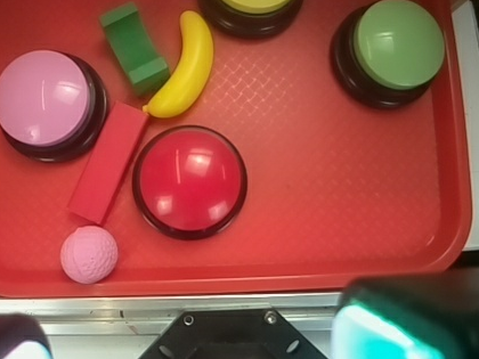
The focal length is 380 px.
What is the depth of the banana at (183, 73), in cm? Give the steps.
Physical size ≈ 8.1 cm
Edge pixels: (165, 118), (205, 22)
Apparent size = √((205 - 165)² + (118 - 22)²) = 104 px
Depth = focal length × physical size / apparent size = 380 × 8.1 / 104 = 29.6 cm
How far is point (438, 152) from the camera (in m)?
0.295
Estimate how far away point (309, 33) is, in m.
0.301
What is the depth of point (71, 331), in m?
0.280
